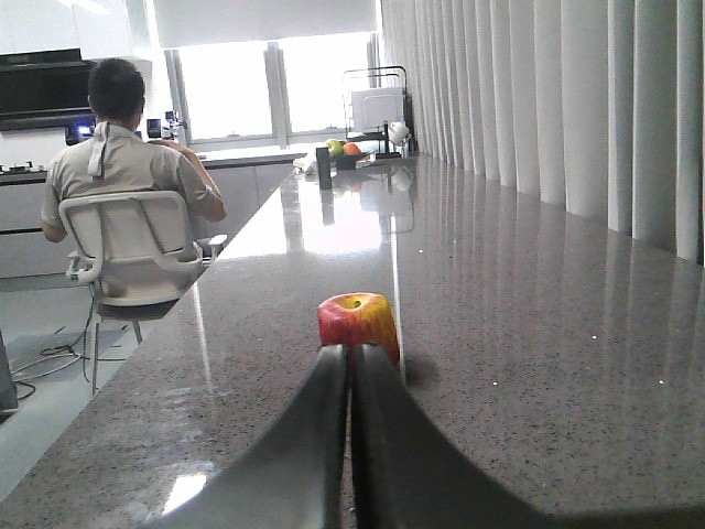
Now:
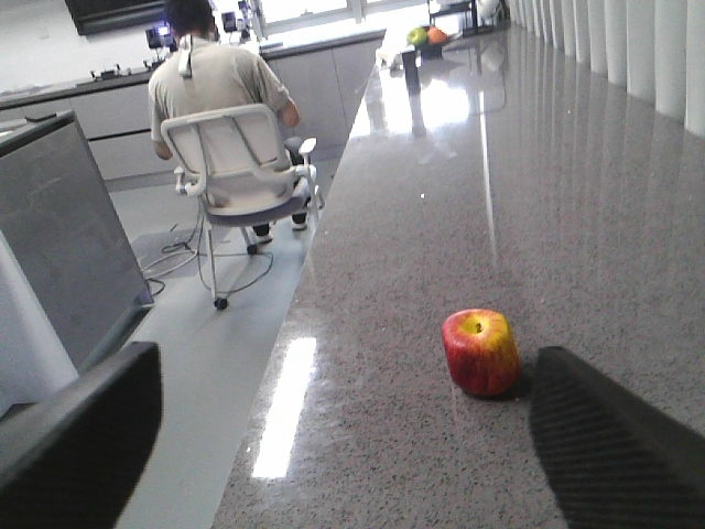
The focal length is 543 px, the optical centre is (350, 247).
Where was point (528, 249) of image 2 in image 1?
[419, 282]
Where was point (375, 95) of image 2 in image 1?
[289, 188]
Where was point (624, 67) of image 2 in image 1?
[513, 174]
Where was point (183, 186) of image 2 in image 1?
[75, 272]
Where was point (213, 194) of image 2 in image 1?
[107, 283]
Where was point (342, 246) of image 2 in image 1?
[229, 282]
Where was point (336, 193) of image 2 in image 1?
[235, 245]
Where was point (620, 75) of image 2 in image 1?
[511, 179]
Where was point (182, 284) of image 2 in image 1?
[56, 389]
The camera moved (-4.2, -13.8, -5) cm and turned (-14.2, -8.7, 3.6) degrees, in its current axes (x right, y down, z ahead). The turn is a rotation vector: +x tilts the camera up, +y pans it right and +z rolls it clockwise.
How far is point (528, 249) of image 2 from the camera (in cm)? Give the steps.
Same point in image 1: (419, 282)
Lens distortion: small
Corrected for the turn = (419, 282) rotated by (14.2, 8.7, -3.6) degrees = (505, 138)
Disparity in y = 138 − 249 = -111 px
Pixels from centre = 138 − 247 = -109 px
Depth = (focal length × move down − pixels from centre × move ahead) ÷ disparity = (543 × (-13.8) − (-109) × (-5)) ÷ (-111) = (-7493.4 − 545) ÷ (-111) = -8038.4 ÷ (-111) = 72.4 cm
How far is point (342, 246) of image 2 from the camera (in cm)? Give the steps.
Same point in image 1: (229, 282)
Lens distortion: small
Corrected for the turn = (229, 282) rotated by (14.2, 8.7, -3.6) degrees = (311, 152)
Disparity in y = 152 − 246 = -94 px
Pixels from centre = 152 − 247 = -95 px
Depth = (focal length × move down − pixels from centre × move ahead) ÷ disparity = (543 × (-13.8) − (-95) × (-5)) ÷ (-94) = (-7493.4 − 475) ÷ (-94) = -7968.4 ÷ (-94) = 84.8 cm
